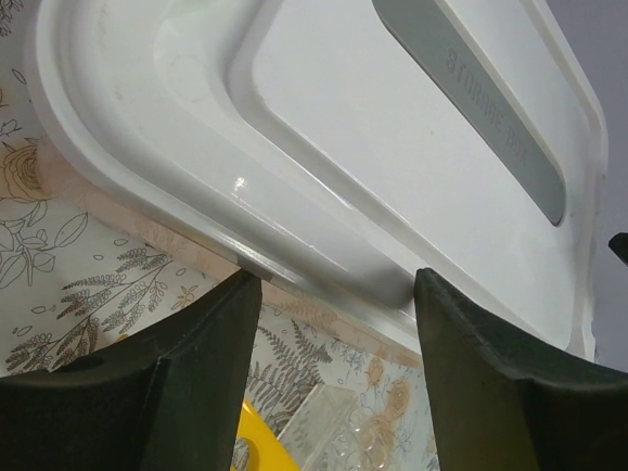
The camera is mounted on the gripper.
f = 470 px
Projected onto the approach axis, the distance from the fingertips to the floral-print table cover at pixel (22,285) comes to 2.8cm.
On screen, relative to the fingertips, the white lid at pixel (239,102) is higher.
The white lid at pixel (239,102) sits 6.2cm from the gripper's fingertips.
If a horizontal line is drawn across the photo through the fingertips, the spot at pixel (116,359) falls below it.
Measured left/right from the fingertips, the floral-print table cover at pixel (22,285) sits 14.4cm to the left.
